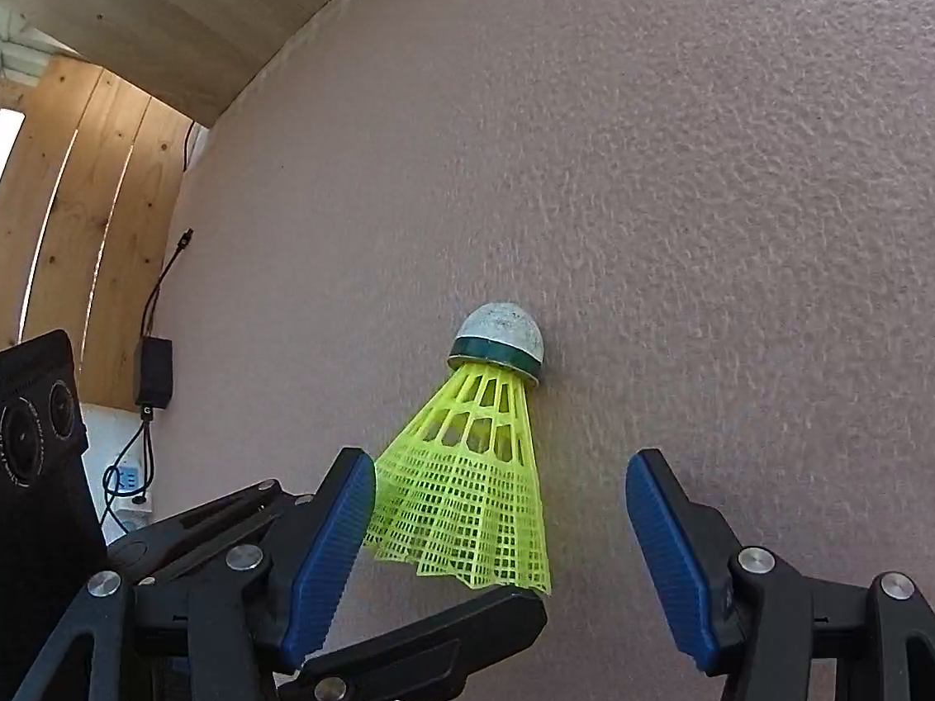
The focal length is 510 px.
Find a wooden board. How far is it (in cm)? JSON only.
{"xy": [140, 220], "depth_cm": 53.7}
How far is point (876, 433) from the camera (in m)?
0.09
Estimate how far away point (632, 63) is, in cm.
15.1
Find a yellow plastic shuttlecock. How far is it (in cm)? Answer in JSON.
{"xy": [456, 481], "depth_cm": 12.7}
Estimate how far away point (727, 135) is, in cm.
12.6
